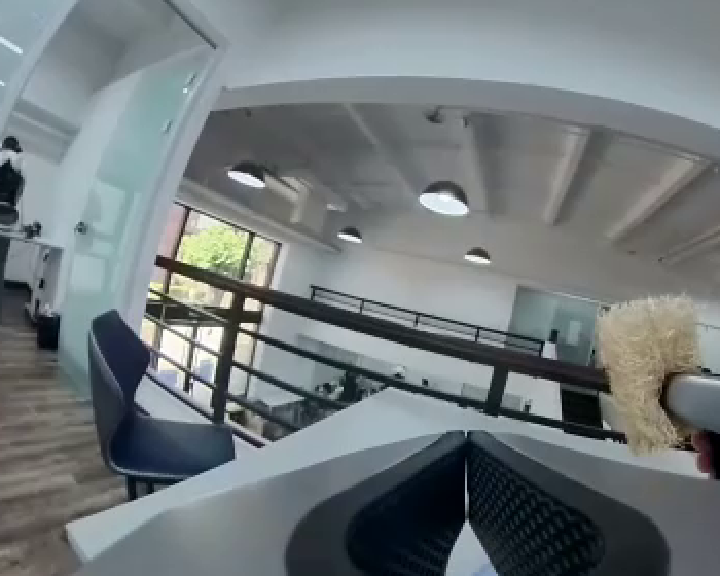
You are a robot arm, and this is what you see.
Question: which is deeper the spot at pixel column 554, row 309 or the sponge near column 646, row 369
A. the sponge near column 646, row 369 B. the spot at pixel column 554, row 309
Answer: B

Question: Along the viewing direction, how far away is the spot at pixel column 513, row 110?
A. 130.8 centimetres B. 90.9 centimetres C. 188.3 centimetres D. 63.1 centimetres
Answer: A

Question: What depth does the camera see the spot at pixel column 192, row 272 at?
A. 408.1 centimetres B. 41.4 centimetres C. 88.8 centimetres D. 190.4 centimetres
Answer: D

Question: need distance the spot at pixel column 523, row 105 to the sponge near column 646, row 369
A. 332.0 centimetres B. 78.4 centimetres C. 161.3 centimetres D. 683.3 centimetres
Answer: C

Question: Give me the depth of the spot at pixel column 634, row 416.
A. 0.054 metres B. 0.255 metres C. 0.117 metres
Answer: C

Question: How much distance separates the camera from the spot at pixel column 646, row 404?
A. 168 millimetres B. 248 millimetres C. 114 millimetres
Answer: C

